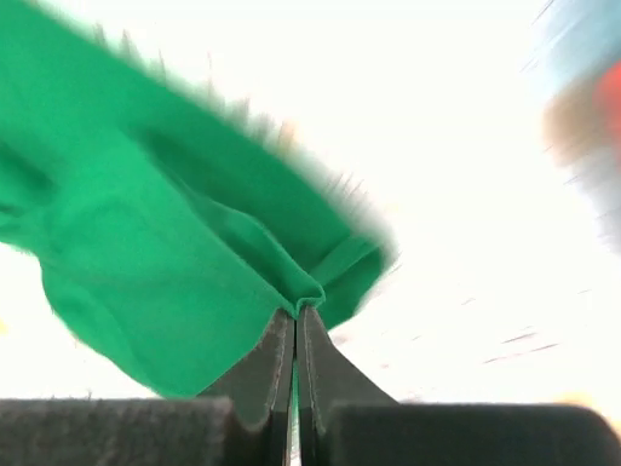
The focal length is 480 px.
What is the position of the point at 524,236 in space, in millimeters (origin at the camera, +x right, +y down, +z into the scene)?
(129, 2, 287)

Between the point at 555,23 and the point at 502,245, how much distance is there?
0.124 m

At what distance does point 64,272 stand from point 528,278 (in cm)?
29.1

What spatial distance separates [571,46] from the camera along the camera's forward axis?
0.866 ft

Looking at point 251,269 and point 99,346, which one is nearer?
point 251,269

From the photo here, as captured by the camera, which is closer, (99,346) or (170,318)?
(170,318)

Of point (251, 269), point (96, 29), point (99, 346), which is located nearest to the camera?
point (251, 269)

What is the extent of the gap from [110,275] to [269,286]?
102 millimetres

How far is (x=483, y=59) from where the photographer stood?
0.270m

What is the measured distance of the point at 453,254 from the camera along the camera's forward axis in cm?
29.4

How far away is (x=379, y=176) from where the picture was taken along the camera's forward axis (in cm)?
28.9

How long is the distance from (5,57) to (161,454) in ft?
1.093

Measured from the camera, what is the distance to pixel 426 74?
275 mm

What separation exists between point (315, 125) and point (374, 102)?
37mm

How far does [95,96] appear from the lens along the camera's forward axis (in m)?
0.290

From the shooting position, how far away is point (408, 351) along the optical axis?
0.310 metres

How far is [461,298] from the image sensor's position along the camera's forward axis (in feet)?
0.982

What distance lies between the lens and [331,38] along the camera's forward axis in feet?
0.905

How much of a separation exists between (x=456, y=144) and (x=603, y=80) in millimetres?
83

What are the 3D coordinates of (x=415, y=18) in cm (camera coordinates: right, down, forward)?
(5.8, -11.9, 26.9)

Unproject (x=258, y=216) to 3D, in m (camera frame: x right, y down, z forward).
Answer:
(-0.032, -0.010, 0.292)

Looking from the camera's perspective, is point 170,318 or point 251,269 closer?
point 251,269

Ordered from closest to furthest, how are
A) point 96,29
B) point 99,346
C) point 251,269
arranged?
point 251,269, point 96,29, point 99,346
